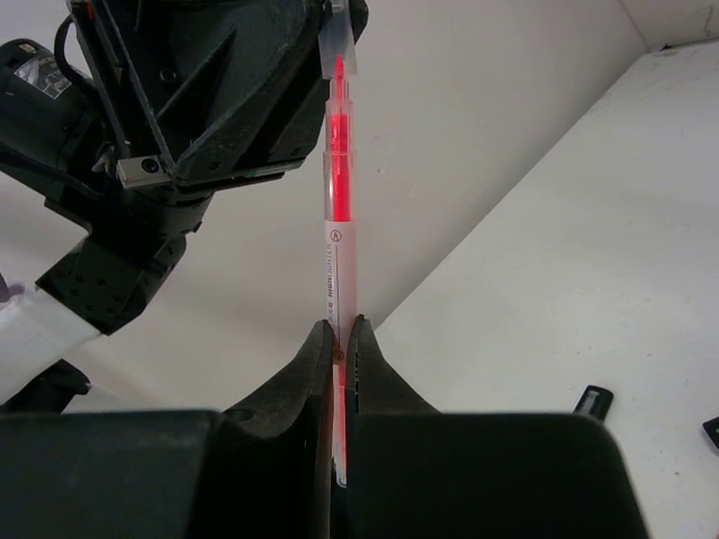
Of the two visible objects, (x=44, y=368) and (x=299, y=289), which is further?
(x=299, y=289)

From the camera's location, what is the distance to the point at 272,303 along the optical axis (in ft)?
2.393

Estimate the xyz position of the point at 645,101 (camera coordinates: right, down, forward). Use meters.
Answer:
(0.400, -0.235, 0.614)

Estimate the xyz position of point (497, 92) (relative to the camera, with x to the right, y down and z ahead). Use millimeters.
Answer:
(220, -281, 703)

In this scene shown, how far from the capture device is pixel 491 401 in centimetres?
47.2

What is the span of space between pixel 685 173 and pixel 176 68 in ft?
1.736

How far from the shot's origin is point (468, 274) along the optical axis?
2.148 ft

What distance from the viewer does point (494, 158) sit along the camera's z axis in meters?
0.733

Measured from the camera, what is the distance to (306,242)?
71.0 centimetres

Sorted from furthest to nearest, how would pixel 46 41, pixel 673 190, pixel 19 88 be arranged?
pixel 46 41 → pixel 673 190 → pixel 19 88

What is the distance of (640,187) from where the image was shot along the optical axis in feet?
1.690

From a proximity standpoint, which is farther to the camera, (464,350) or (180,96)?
(464,350)

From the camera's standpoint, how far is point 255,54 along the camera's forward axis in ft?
0.440

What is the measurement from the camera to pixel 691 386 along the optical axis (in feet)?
1.113

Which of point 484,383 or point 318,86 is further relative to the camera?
point 484,383

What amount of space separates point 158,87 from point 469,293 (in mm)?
521

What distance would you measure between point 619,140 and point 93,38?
632mm

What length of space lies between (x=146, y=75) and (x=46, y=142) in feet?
0.353

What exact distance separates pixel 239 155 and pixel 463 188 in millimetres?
620

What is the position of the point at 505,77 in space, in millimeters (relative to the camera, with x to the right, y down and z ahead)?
(231, -304, 698)

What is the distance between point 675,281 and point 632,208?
128 millimetres

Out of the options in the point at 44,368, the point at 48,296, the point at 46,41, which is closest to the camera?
the point at 48,296

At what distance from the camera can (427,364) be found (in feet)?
1.937
